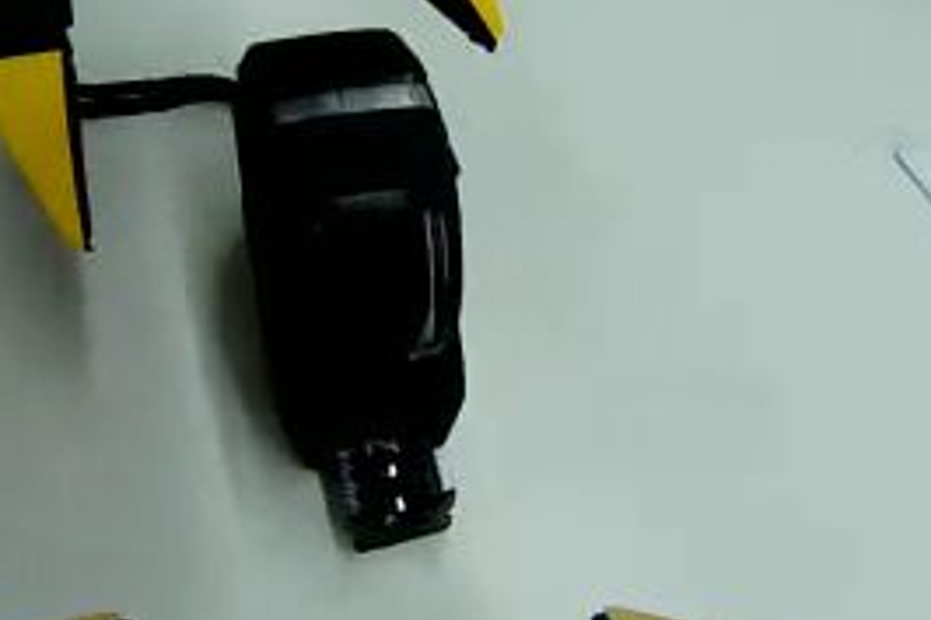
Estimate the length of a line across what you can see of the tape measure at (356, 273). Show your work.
Physical size ≈ 11.9 cm
Edges: (335, 32), (382, 549)
Size in the image = √((382 − 335)² + (549 − 32)²) = 519 px
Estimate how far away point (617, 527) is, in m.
0.174
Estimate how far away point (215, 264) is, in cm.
22.9
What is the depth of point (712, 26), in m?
0.326
